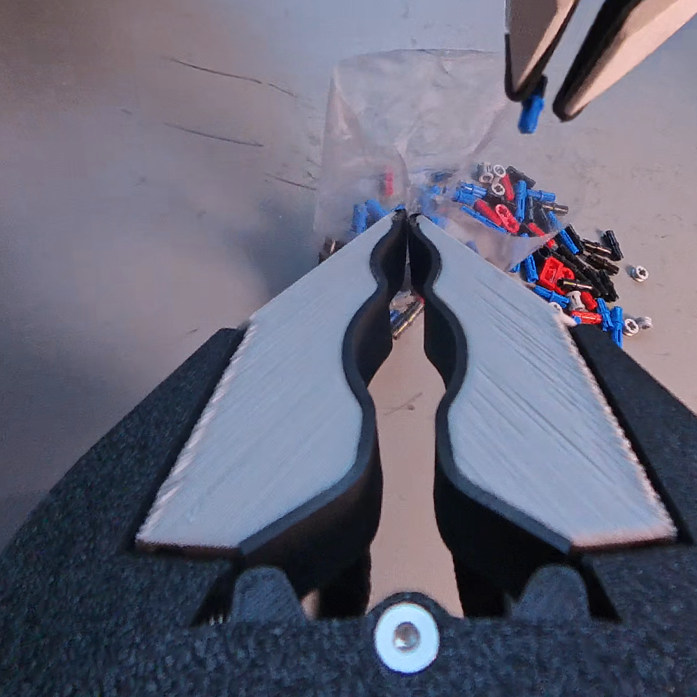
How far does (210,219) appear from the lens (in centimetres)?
21.4

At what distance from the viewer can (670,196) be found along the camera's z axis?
0.982ft

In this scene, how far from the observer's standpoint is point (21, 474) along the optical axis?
0.17 meters

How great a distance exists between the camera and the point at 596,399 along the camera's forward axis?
0.263 feet

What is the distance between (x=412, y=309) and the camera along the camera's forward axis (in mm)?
209

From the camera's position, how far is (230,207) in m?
0.22

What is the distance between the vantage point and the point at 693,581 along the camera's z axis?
0.197ft

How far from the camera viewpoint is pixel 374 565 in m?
0.18
